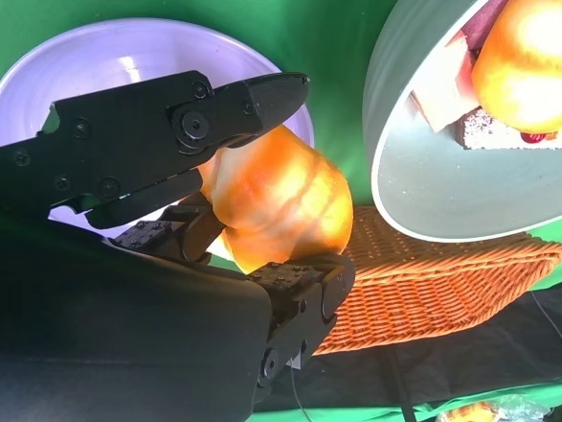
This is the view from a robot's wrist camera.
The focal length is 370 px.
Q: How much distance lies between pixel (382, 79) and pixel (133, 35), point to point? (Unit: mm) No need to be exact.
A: Around 120mm.
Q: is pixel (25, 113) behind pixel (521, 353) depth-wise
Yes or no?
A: No.
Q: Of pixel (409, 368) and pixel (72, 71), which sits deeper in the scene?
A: Pixel (409, 368).
